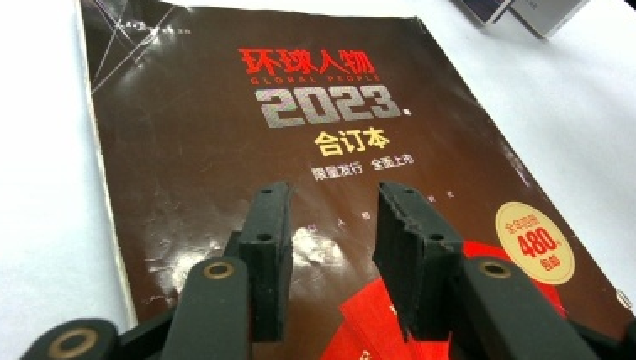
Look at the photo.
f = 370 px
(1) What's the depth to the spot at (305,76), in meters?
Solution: approx. 0.189 meters
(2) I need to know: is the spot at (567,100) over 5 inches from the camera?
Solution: yep
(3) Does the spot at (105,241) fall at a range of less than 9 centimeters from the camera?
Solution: nope
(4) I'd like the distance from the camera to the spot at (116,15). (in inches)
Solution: approx. 6.2 inches
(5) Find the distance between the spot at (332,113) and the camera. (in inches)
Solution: approx. 7.2 inches
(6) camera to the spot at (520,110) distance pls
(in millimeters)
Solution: approx. 263 millimeters
